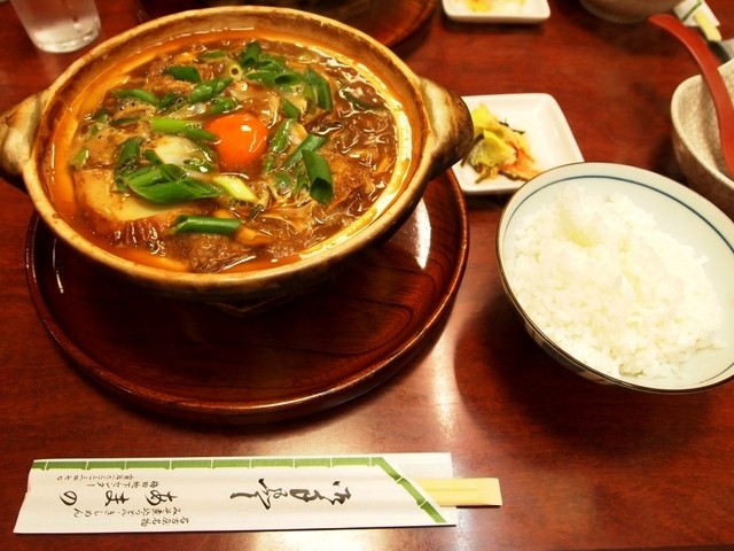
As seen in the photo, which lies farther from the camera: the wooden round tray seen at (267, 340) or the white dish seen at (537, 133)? white dish
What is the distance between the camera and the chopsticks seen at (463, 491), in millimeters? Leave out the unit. 366
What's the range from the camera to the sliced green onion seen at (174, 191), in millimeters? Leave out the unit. 373
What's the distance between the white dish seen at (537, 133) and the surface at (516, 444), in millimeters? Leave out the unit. 226
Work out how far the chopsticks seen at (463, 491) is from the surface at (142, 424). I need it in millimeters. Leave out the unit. 148
